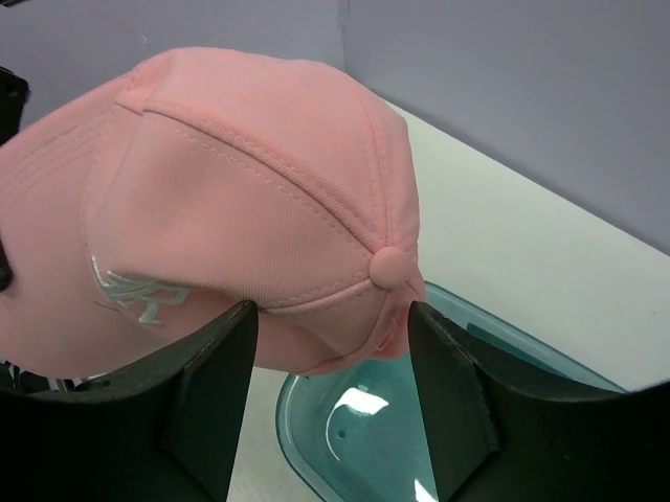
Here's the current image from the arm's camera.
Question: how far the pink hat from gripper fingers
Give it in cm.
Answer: about 5.9 centimetres

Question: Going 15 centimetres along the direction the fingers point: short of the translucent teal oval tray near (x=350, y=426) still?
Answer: no

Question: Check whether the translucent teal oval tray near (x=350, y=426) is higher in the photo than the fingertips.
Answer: no

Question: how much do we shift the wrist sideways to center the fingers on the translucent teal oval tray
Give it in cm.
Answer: right 2.3 centimetres

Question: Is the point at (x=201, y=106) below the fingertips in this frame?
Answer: no

